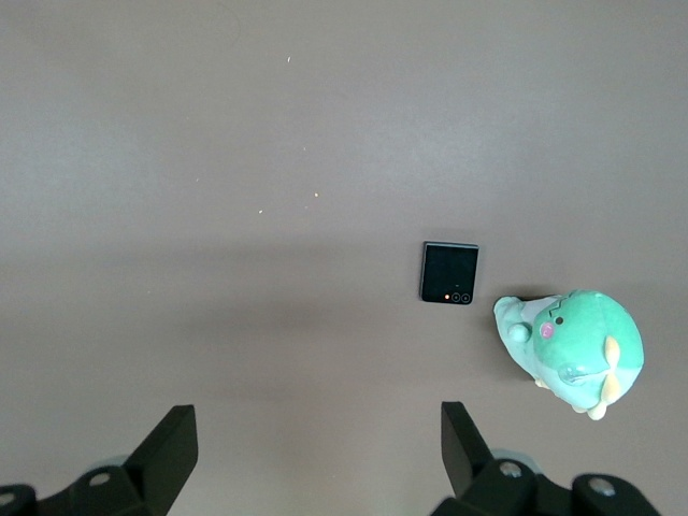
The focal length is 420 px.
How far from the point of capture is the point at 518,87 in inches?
21.02

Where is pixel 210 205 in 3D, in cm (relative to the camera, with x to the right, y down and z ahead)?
(-19.1, -7.5, 58.1)

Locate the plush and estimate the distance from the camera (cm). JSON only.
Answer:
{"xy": [582, 346], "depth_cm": 41.0}

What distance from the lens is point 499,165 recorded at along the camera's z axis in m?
0.551

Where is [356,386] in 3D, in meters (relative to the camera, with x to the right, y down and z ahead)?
(0.014, 0.187, 0.612)

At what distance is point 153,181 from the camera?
57.9 cm

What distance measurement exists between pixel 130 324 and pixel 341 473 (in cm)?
39.1

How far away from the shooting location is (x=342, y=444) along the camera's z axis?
24.72 inches

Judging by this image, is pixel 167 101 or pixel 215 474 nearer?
pixel 167 101

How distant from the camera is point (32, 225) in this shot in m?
0.598

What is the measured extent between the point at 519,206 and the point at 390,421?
360 mm

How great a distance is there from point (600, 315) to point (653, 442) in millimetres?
342

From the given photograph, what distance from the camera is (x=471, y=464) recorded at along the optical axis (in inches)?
4.47

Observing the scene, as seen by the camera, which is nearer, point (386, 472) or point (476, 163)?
point (476, 163)

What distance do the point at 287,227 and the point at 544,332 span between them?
1.139 feet

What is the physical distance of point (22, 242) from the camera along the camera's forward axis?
603mm

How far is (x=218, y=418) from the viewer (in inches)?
24.89
